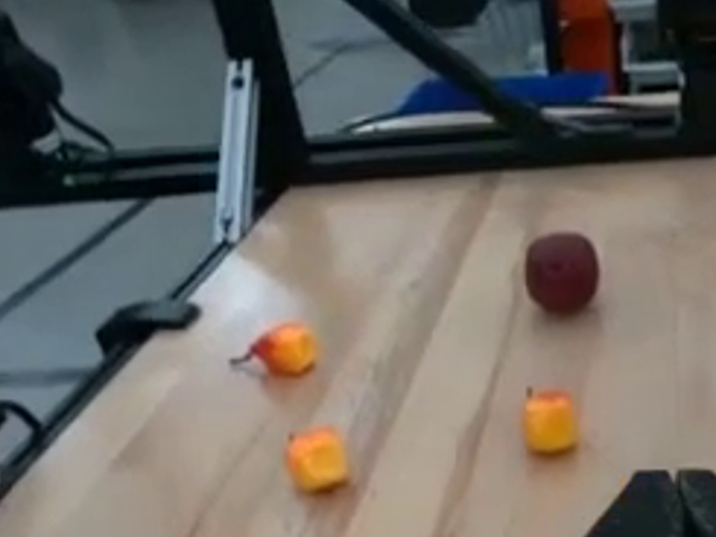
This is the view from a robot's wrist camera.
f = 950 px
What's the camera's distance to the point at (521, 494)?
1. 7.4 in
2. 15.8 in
2
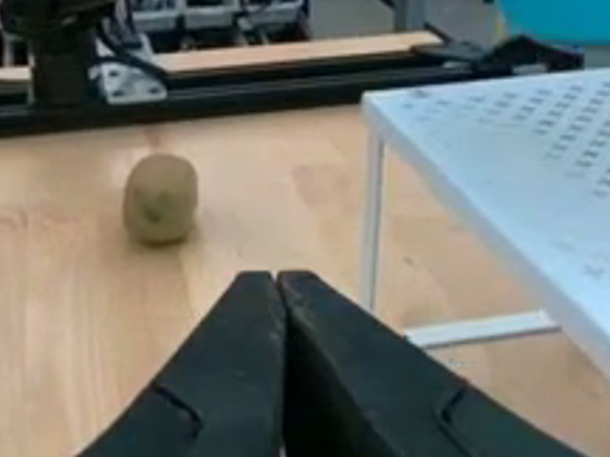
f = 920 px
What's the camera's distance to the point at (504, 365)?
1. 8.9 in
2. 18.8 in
2
